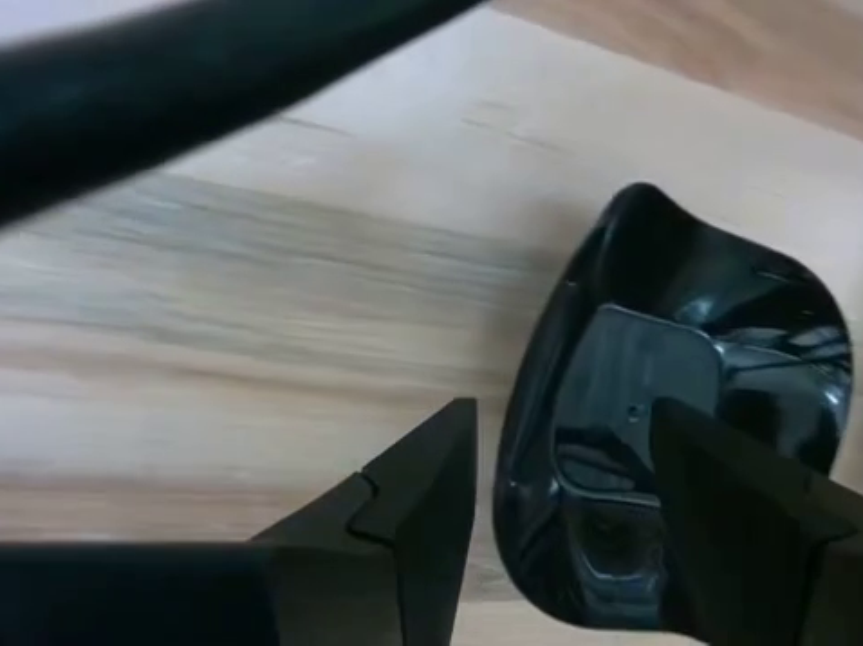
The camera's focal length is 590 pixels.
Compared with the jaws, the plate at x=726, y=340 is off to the right.
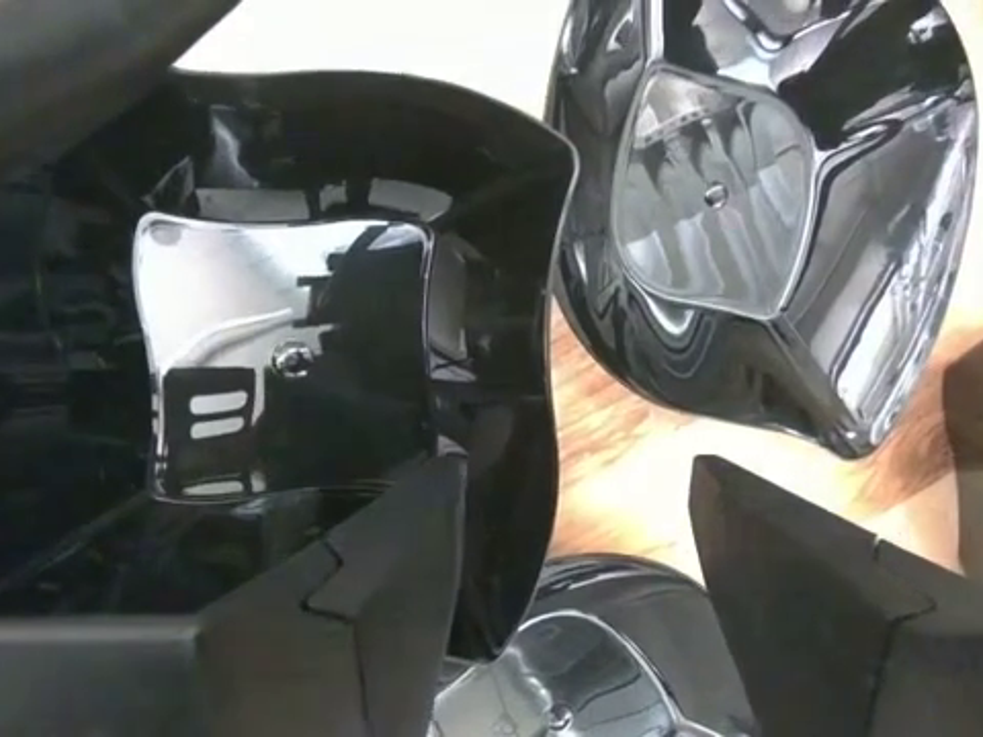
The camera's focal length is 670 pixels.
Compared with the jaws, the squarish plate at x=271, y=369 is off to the left.
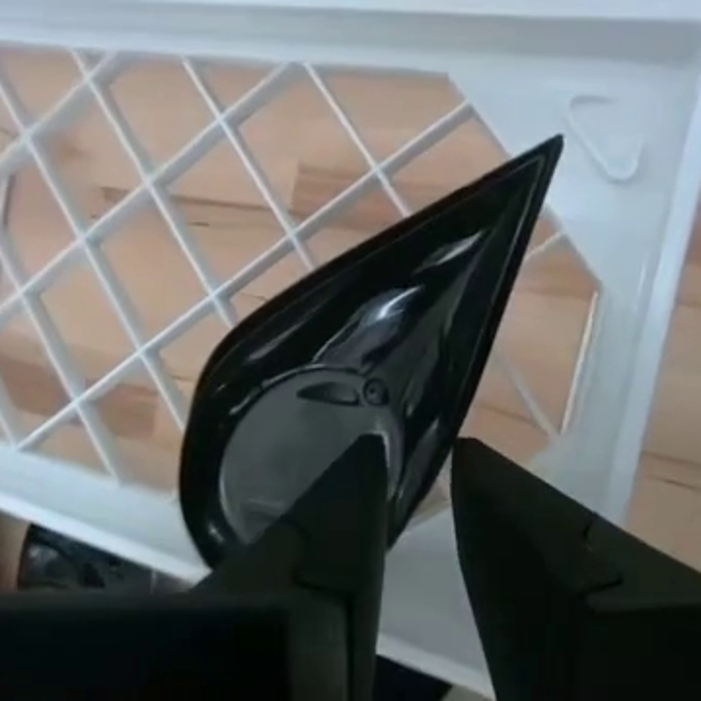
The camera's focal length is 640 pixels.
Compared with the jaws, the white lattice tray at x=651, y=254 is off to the right.
